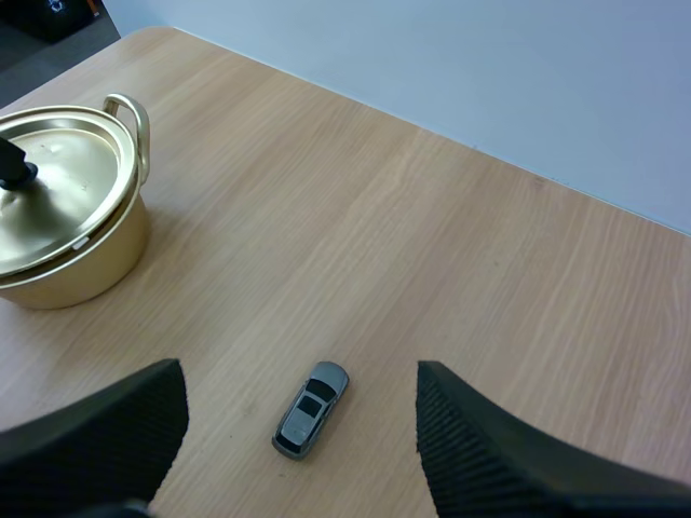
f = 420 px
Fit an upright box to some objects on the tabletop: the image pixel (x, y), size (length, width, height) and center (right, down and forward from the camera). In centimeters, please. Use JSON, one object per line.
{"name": "gray toy car", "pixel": [299, 428], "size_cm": [6.6, 2.5, 2.2], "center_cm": [-2.2, 10.2, 28.1]}

